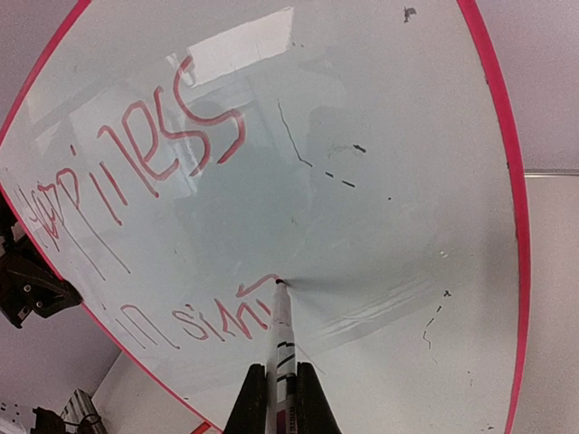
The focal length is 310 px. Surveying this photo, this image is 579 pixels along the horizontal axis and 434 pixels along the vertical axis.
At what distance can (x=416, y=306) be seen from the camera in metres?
0.133

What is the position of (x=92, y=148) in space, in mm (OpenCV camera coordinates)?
(-94, -34, 132)

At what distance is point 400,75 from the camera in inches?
3.43

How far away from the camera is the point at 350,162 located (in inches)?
4.22

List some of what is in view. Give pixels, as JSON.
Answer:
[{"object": "marker", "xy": [282, 330]}]

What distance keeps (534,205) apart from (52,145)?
542 millimetres

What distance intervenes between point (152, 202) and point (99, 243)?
0.063 m

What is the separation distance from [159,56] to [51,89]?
0.074 meters

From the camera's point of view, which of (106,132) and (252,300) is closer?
(106,132)

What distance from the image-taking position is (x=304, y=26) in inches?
3.38

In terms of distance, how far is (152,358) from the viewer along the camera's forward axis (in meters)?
0.232

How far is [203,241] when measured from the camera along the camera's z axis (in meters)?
0.144

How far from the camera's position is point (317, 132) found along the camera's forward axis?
10.4cm

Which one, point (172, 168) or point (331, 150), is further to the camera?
point (172, 168)

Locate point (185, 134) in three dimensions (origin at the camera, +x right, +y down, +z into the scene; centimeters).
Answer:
(-3.9, -3.3, 11.7)

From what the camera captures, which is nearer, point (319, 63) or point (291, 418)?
point (291, 418)

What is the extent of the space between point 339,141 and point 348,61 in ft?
0.092

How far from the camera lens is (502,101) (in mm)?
81
